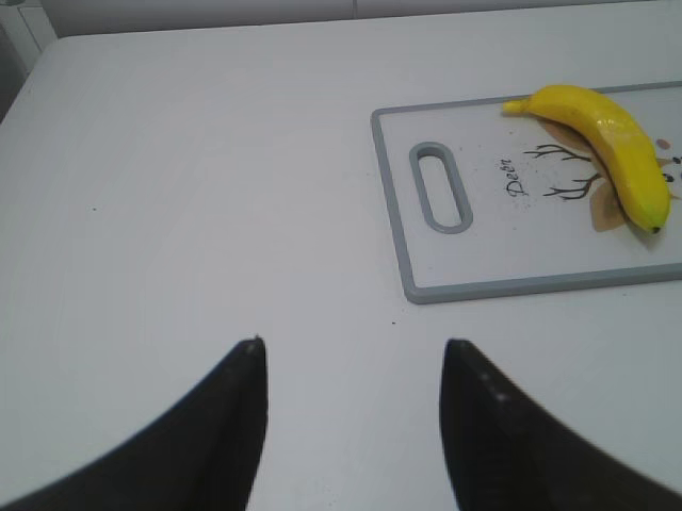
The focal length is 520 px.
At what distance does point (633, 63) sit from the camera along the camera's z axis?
563 mm

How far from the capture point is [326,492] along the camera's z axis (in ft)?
1.017

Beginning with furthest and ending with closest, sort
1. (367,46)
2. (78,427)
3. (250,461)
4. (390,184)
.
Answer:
(367,46) → (390,184) → (78,427) → (250,461)

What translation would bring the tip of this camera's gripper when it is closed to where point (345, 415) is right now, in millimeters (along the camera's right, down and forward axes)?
(-1, 81, 218)

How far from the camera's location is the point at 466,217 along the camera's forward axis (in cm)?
43.0

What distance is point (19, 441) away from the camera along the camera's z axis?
33.6 cm

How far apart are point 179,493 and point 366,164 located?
43.4 cm

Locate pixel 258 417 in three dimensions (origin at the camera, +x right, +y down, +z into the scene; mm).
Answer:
(-18, 37, 109)

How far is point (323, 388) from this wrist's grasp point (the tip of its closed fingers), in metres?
0.241

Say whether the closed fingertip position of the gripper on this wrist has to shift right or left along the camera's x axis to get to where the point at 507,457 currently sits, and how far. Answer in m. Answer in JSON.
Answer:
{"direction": "right", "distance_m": 0.022}

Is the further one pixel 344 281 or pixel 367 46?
pixel 367 46

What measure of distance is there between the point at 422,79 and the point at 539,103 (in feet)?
0.427

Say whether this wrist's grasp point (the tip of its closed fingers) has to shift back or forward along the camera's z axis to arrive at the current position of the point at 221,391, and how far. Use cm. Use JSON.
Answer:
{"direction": "back", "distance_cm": 2.8}

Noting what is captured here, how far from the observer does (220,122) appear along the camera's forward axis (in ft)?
1.745

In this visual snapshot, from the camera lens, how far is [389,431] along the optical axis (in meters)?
0.331

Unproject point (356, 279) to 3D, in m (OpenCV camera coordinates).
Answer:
(0.010, 0.031, 0.404)

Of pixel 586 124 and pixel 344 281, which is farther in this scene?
pixel 586 124

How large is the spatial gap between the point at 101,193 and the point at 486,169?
34.5cm

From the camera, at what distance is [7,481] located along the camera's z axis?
320 mm

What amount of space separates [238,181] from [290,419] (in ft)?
0.749

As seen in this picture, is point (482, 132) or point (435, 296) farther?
point (482, 132)

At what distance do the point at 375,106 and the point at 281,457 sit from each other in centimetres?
35.2

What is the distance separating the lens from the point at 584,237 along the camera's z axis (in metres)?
0.412

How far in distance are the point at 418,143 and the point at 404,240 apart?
117mm

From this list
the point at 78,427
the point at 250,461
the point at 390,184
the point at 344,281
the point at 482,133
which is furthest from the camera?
the point at 482,133

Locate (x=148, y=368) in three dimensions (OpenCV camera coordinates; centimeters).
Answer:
(-13.5, 8.9, 36.4)

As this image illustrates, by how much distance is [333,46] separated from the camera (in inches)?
24.07
